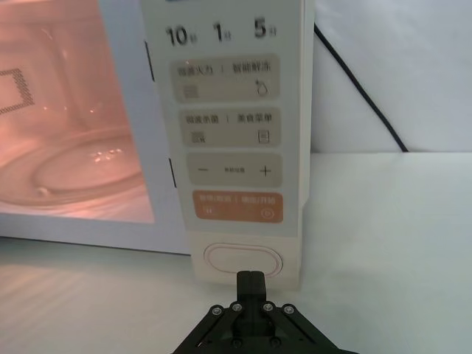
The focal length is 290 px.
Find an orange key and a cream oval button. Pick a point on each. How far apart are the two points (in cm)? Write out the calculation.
Orange key: pixel (238, 206), depth ≈ 18.8 cm
Cream oval button: pixel (243, 259), depth ≈ 21.0 cm
Difference in the image plane ≈ 4.1 cm
Depth difference = 21.0 − 18.8 = 2.2 cm
Distance = √(difference in the image plane² + depth difference²) = √(4.1² + 2.2²) = 4.7 cm
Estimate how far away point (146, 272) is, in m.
0.27
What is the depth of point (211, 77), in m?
0.15
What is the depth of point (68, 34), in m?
0.42
